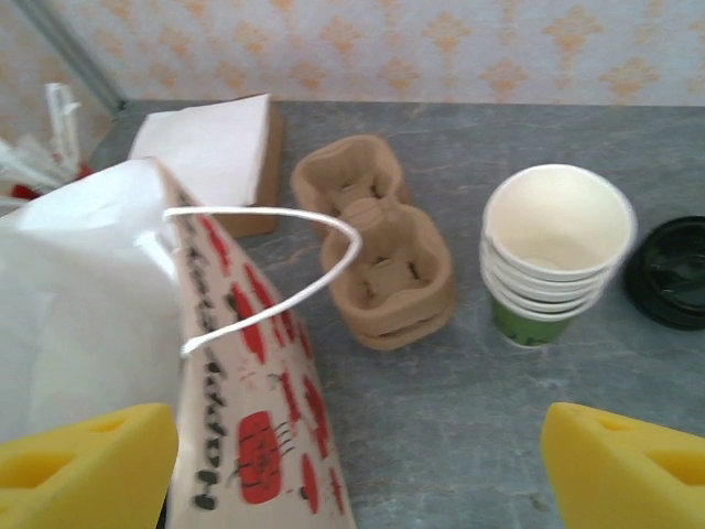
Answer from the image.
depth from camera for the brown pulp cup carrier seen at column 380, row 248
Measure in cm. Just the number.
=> 41.0
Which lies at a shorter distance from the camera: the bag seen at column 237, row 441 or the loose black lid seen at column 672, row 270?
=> bag
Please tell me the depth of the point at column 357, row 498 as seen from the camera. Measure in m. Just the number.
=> 0.377
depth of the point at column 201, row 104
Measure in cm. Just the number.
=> 75.7
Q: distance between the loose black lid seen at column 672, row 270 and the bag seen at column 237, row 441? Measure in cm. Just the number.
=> 38.3
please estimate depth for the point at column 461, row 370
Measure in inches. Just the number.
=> 16.3
